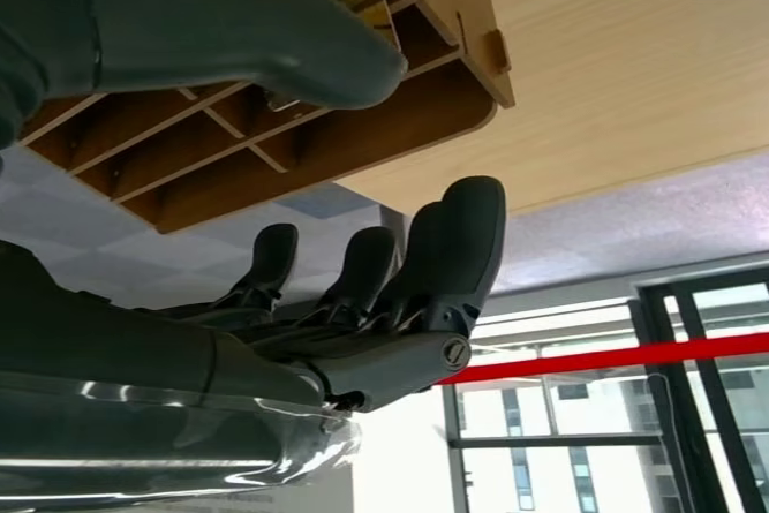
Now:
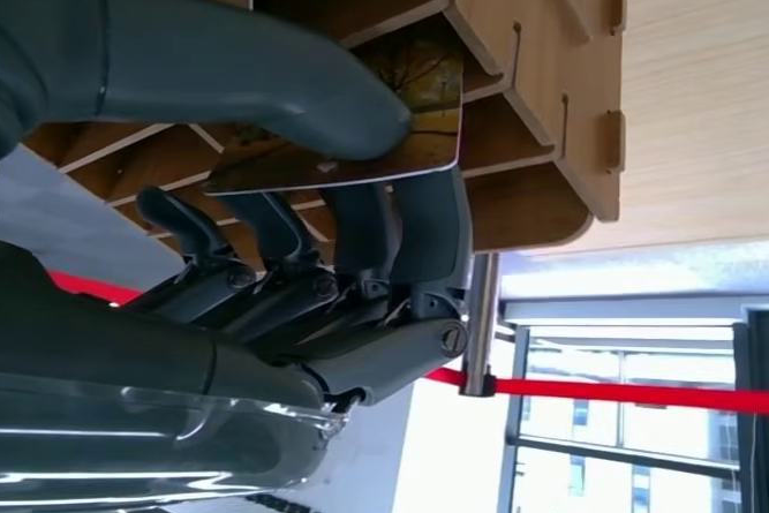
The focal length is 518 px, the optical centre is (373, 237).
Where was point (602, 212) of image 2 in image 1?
[503, 99]
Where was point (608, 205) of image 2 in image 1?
[506, 95]
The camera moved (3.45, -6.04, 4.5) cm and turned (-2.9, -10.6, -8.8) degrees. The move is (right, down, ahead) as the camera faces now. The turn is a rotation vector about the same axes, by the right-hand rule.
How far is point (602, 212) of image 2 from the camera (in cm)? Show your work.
In image 1: (503, 99)
Lens distortion: small
Corrected for the turn = (503, 99) rotated by (2.9, 10.6, 8.8) degrees = (638, 91)
Parallax in y = 91 - 212 = -121 px
Pixels from centre = 91 - 237 = -146 px
Depth = (focal length * move down - pixels from centre * move ahead) / parallax = (518 * (-6.04) - (-146) * 4.5) / (-121) = (-3128.72 - (-657)) / (-121) = -2471.72 / (-121) = 20.4 cm
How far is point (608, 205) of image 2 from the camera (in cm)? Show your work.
In image 1: (506, 95)
Lens distortion: small
Corrected for the turn = (506, 95) rotated by (2.9, 10.6, 8.8) degrees = (642, 87)
Parallax in y = 87 - 205 = -118 px
Pixels from centre = 87 - 237 = -150 px
Depth = (focal length * move down - pixels from centre * move ahead) / parallax = (518 * (-6.04) - (-150) * 4.5) / (-118) = (-3128.72 - (-675)) / (-118) = -2453.72 / (-118) = 20.8 cm
